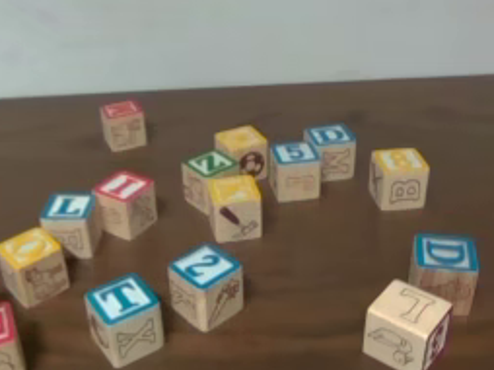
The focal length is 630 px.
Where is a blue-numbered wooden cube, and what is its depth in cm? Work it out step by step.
Location: (446, 254)
Opposite edges: (410, 267), (477, 278)
Span in the image = √((477 − 410)² + (278 − 267)²) = 68 px
Physical span ≈ 3.3 cm
Depth = focal length × physical span ÷ span in the image = 630 × 3.3 ÷ 68 = 30.6 cm
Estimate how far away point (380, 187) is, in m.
0.422
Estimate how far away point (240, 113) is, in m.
0.568
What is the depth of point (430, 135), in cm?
51.0
